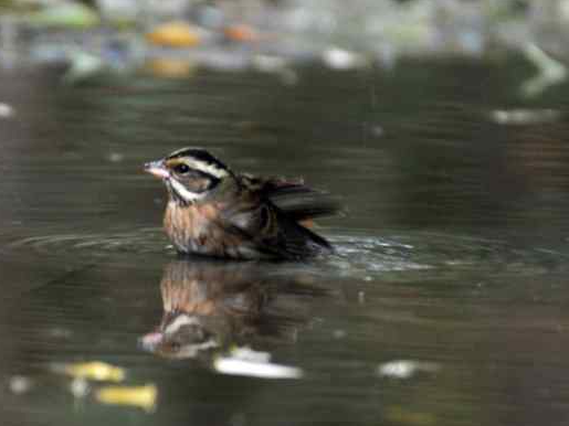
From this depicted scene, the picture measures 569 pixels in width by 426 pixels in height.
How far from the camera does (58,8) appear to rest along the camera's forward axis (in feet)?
57.9

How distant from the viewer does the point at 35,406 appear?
6.08 meters

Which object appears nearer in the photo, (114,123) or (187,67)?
(114,123)

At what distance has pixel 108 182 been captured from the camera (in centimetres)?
1090

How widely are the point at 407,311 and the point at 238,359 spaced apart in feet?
3.67

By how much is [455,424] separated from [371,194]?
182 inches

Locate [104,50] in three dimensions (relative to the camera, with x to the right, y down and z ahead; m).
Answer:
(-1.43, -1.29, 17.13)

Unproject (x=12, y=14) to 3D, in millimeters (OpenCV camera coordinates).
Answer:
(-2185, -1594, 17321)

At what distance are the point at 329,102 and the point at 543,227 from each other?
5025 millimetres

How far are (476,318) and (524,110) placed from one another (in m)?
7.02

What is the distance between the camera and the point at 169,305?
772 centimetres

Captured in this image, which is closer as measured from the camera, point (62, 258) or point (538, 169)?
point (62, 258)

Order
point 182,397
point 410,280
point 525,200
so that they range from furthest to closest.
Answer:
point 525,200
point 410,280
point 182,397

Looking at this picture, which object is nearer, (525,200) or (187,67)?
(525,200)

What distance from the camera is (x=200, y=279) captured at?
836 cm

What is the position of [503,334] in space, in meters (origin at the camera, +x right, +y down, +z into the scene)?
(0.74, 0.42, 7.35)

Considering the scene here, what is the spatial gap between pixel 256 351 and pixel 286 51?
36.9 feet

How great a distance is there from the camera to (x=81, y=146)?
1210 centimetres

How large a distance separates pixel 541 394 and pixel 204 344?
1167 millimetres

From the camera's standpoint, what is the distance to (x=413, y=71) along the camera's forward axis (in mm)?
17054

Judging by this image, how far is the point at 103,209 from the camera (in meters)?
10.0

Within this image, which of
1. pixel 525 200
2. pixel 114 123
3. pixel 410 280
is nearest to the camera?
pixel 410 280

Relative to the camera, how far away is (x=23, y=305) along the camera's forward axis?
761cm
